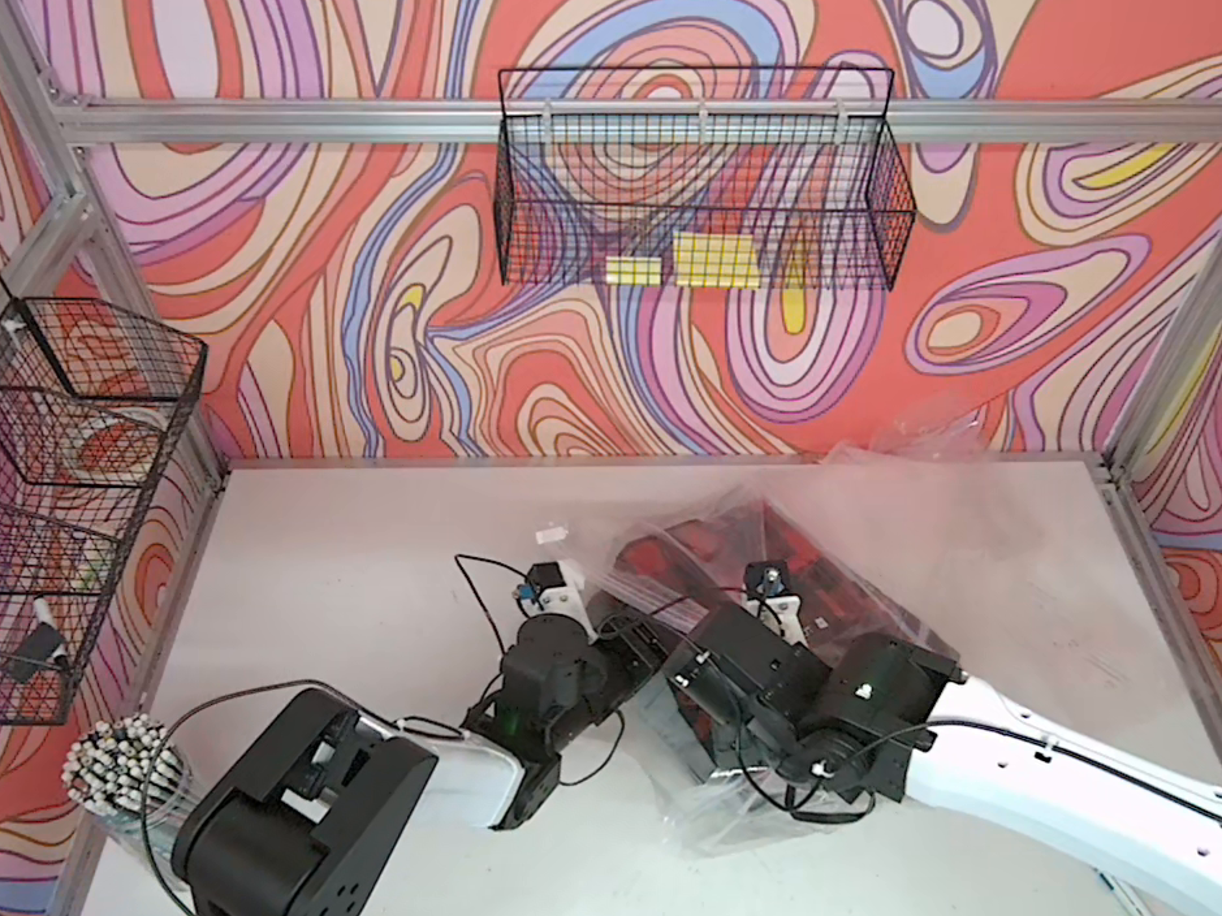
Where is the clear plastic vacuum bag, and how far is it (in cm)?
(776, 653), 57.8 cm
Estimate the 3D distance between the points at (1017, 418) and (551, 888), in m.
0.829
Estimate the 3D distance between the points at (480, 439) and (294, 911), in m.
0.829
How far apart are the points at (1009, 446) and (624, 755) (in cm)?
74.8
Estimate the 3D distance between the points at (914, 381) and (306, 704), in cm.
88.6
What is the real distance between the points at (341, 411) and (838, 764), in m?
0.891
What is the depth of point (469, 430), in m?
1.230
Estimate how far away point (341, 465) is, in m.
1.271
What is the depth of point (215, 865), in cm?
49.9
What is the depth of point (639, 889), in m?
0.888
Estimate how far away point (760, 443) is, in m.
1.262
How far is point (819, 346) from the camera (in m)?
1.151
